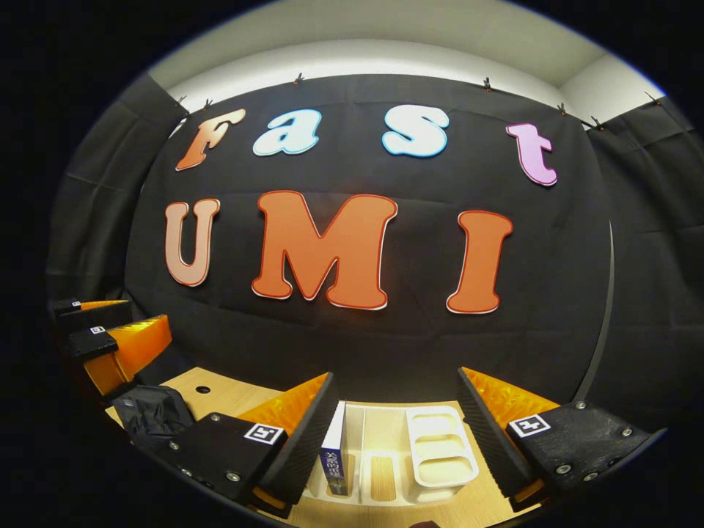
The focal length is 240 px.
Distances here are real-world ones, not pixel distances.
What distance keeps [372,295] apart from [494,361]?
0.431m

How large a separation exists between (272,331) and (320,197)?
43.2 centimetres

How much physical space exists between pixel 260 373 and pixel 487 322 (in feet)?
2.334

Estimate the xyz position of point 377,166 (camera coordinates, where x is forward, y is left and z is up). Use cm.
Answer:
(56.7, -5.8, 29.1)

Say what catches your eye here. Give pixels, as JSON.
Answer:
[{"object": "pale wall", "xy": [372, 59]}]

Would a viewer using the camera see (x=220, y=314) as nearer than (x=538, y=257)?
No

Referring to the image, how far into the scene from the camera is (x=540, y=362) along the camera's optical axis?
51.4 cm

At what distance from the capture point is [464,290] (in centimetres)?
53.7

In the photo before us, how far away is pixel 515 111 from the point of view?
0.525 m

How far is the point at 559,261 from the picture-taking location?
50.2 cm

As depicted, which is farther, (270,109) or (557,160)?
(270,109)

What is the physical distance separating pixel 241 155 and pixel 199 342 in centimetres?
71.0

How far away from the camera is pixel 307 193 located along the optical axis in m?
0.585

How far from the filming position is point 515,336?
20.79 inches

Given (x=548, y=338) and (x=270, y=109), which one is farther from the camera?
(x=270, y=109)

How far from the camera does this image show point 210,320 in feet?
2.106

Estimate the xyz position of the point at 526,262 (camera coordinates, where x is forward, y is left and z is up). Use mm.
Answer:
(518, -473, 7)

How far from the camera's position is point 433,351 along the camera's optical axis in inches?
22.20
